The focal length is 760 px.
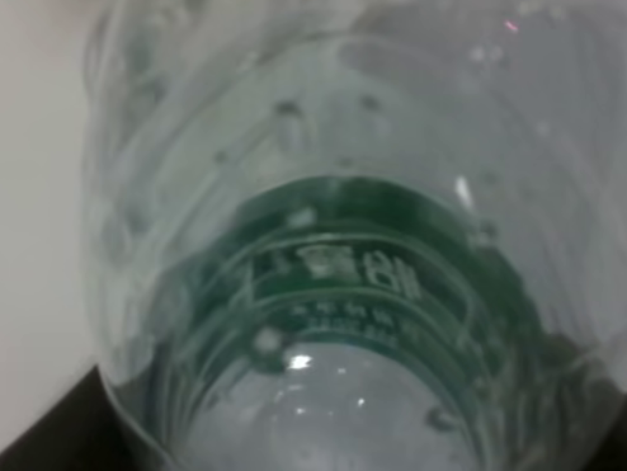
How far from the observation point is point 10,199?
0.23 metres

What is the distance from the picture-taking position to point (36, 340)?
0.27m

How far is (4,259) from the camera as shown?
23.9 centimetres

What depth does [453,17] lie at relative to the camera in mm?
280

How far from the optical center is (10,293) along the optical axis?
24.9 centimetres

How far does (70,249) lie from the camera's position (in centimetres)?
26.5

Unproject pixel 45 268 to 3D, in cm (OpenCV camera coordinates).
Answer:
(-9.0, 1.1, 25.8)

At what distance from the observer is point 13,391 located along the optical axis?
10.70 inches

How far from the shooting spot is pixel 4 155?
0.724ft

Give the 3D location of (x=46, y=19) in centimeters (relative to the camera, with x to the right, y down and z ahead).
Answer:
(-7.4, -6.0, 21.3)

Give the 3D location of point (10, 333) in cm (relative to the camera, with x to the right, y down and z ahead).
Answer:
(-10.1, 3.2, 25.7)

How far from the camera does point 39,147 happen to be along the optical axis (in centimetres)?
23.2
